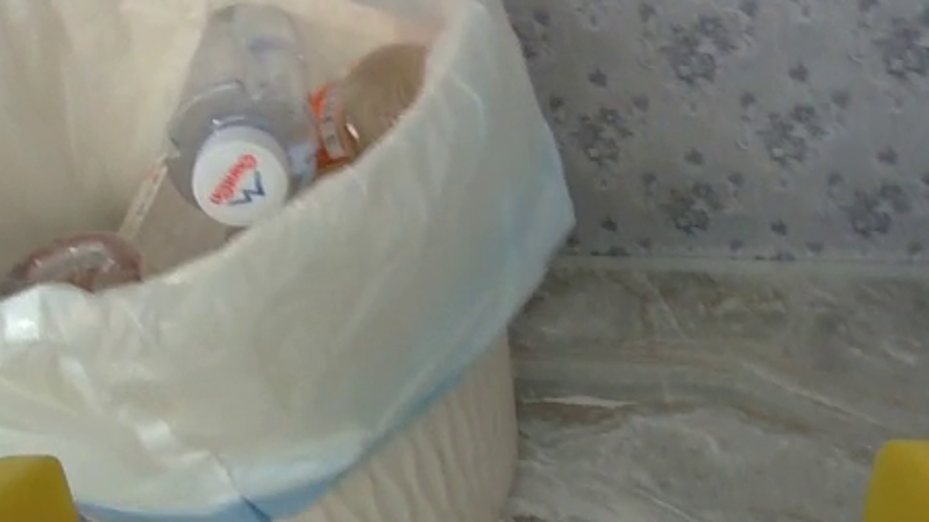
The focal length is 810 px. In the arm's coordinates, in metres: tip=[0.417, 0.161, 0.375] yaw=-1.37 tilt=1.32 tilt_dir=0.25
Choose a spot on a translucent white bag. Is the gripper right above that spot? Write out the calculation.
Translucent white bag: pixel (240, 376)
Spot straight below the gripper: below the image
Error right in the image ≈ -0.079 m
Error up in the image ≈ 0.085 m
Image right, in the arm's axes = (cos(yaw), sin(yaw)) = (cos(-1.37), sin(-1.37)) = (0.199, -0.980)
Image up, in the arm's axes = (-sin(yaw), cos(yaw)) = (0.980, 0.199)
Move = error right × image right + error up × image up = -0.079 × (0.199, -0.980) + 0.085 × (0.980, 0.199) = (0.068, 0.094) m
Goal = tip + move = (0.417, 0.161) + (0.068, 0.094) = (0.485, 0.255) m
Length of the move = √(0.068² + 0.094²) = 0.116 m
Lined up (within 0.02 m)? 0.116 ≥ 0.02, so no
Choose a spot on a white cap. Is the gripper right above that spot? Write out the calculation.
White cap: pixel (240, 172)
Spot straight below the gripper: below the image
Error right in the image ≈ -0.090 m
Error up in the image ≈ 0.163 m
Image right, in the arm's axes = (cos(yaw), sin(yaw)) = (cos(-1.37), sin(-1.37)) = (0.199, -0.980)
Image up, in the arm's axes = (-sin(yaw), cos(yaw)) = (0.980, 0.199)
Move = error right × image right + error up × image up = -0.090 × (0.199, -0.980) + 0.163 × (0.980, 0.199) = (0.142, 0.121) m
Goal = tip + move = (0.417, 0.161) + (0.142, 0.121) = (0.559, 0.282) m
Length of the move = √(0.142² + 0.121²) = 0.187 m
Lined up (within 0.02 m)? 0.187 ≥ 0.02, so no
